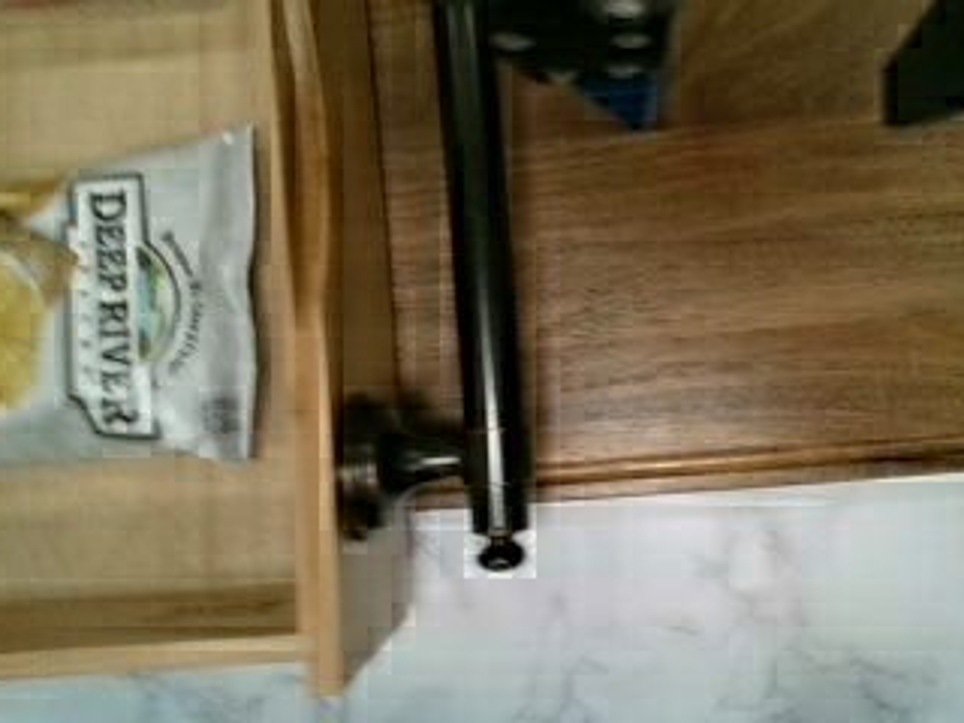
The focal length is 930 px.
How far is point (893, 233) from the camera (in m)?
0.379
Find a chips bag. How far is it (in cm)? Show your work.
Position in the image: (94, 353)
Edges: (88, 170), (100, 456)
Size in the image = √((100 - 88)² + (456 - 170)²) = 286 px
Physical size ≈ 10.8 cm
Depth = focal length × physical size / size in the image = 930 × 10.8 / 286 = 35.1 cm
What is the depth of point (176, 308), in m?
0.350
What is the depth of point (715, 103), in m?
0.386
